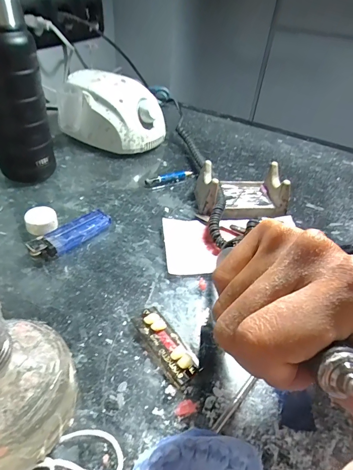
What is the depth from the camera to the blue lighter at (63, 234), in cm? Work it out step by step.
Edge pixels: (31, 255), (110, 217)
True size across the line of sight ≈ 8.4 cm
Apparent size = √((110 − 31)² + (255 − 217)²) = 88 px
Focal length ≈ 310 px
Depth = focal length × true size / apparent size = 310 × 8.4 / 88 = 29.6 cm
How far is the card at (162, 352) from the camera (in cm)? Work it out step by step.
Edge pixels: (136, 317), (189, 381)
True size across the line of sight ≈ 5.9 cm
Apparent size = √((189 − 136)² + (381 − 317)²) = 83 px
Depth = focal length × true size / apparent size = 310 × 5.9 / 83 = 22.0 cm
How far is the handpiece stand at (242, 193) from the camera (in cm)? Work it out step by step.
Edge pixels: (194, 189), (290, 191)
True size across the line of sight ≈ 11.1 cm
Apparent size = √((290 − 194)² + (191 − 189)²) = 96 px
Depth = focal length × true size / apparent size = 310 × 11.1 / 96 = 35.8 cm
